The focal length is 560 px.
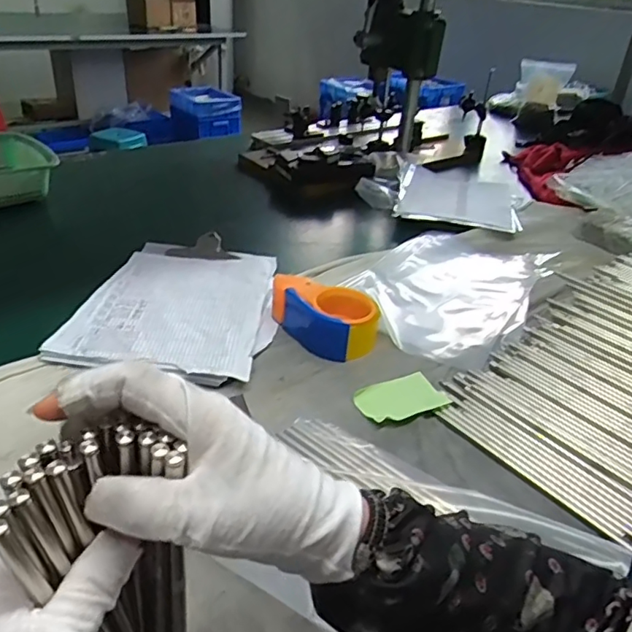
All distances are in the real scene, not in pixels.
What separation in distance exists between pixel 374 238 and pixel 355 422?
0.725 metres

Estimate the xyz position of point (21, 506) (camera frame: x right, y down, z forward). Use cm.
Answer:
(-11.0, 7.1, 20.8)

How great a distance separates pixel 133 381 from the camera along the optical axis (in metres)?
0.230

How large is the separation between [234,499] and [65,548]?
78 mm

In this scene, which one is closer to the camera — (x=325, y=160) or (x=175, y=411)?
(x=175, y=411)

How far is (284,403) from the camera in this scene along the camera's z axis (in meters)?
0.604

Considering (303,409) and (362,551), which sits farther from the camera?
(303,409)

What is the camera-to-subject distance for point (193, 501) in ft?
0.710

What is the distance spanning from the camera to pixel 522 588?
26.4cm

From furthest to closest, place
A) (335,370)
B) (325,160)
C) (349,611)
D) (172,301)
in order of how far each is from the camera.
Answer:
(325,160) → (172,301) → (335,370) → (349,611)

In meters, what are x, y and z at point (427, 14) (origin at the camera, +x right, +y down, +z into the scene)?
(0.239, -0.646, 1.193)

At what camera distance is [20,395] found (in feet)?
1.900

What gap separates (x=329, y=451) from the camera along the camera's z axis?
0.542 m

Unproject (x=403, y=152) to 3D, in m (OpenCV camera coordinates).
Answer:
(0.215, -0.400, 1.356)

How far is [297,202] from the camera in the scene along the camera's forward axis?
1.249 meters

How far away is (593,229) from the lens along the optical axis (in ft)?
3.558

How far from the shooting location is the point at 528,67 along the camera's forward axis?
79.56 inches

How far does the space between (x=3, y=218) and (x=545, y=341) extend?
98.0 cm

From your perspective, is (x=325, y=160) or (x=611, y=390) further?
(x=325, y=160)

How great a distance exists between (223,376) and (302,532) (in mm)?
384

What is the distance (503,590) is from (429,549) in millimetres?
43

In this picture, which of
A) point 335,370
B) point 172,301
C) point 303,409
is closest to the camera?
point 303,409

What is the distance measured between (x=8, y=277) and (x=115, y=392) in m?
1.011
